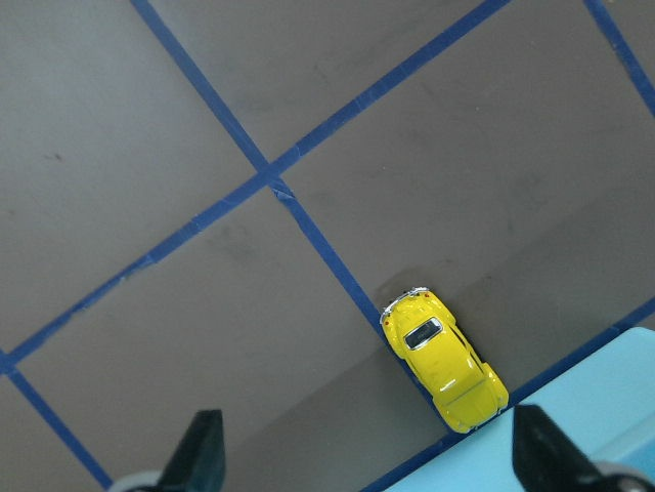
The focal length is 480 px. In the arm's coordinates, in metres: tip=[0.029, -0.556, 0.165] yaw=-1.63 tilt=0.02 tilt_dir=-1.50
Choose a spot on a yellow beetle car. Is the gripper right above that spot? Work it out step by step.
Yellow beetle car: at (424, 335)
Where the gripper would land: (340, 299)
Error right in the picture ≈ 0.052 m
Error up in the picture ≈ -0.019 m
Picture right, in the arm's axes = (cos(yaw), sin(yaw)) = (cos(-1.63), sin(-1.63)) = (-0.059, -0.998)
Picture up, in the arm's axes = (-sin(yaw), cos(yaw)) = (0.998, -0.059)
Move = error right × picture right + error up × picture up = 0.052 × (-0.059, -0.998) + (-0.019) × (0.998, -0.059) = (-0.022, -0.051) m
Goal = tip + move = (0.029, -0.556) + (-0.022, -0.051) = (0.007, -0.607) m
Distance to move = √((-0.022)² + (-0.051)²) = 0.056 m
Lined up (within 0.02 m)? 0.056 ≥ 0.02, so no
